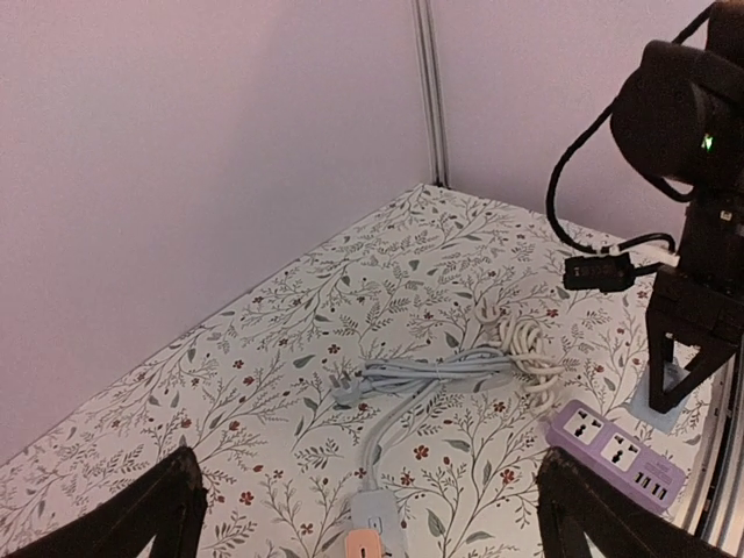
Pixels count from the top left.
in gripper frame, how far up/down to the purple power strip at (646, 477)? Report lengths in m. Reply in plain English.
In the gripper frame, the vertical correction needed to align with the purple power strip at (646, 477) is 0.209 metres down.
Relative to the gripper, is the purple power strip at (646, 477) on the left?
No
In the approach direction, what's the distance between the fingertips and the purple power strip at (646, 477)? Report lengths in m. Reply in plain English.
The purple power strip at (646, 477) lies ahead of the gripper tips, along the gripper axis, by 0.112 metres.
